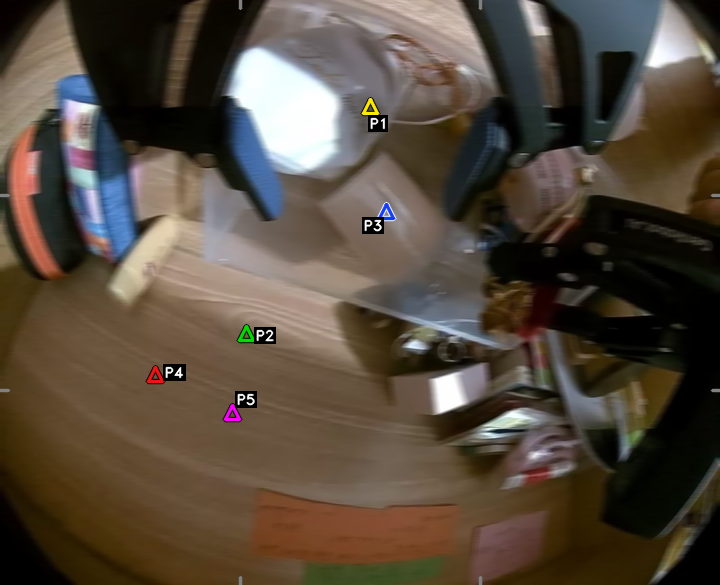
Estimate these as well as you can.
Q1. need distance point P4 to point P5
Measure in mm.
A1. approx. 79 mm

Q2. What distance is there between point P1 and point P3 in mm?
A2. approx. 57 mm

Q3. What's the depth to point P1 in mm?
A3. approx. 117 mm

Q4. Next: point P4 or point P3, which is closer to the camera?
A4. point P3

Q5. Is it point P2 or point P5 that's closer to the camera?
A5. point P5

